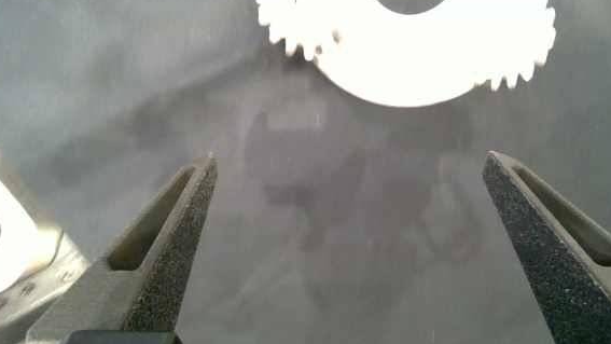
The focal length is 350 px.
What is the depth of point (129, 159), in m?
0.243
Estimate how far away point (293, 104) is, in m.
0.217
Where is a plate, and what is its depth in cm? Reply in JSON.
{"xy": [400, 77], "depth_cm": 19.5}
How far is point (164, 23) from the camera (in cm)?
20.8
